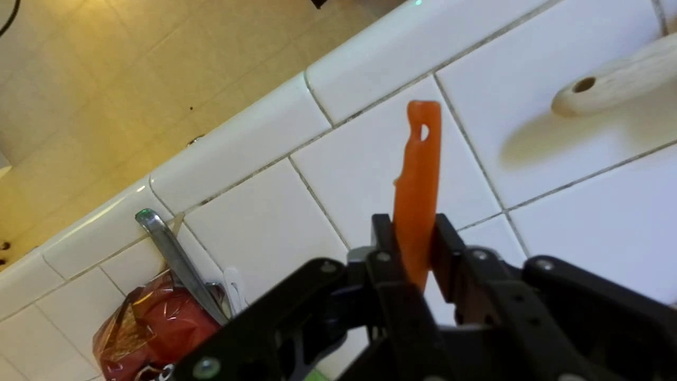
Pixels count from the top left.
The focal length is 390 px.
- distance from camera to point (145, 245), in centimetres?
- Somewhere near 33.8 centimetres.
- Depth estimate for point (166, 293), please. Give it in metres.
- It's 0.322 metres away.
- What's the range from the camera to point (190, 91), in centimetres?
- It's roughly 142.4 centimetres from the lens.
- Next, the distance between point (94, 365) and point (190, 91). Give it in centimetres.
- Somewhere around 118.1 centimetres.
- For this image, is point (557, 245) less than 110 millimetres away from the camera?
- no
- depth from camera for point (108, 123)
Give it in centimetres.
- I'd say 156.1 centimetres.
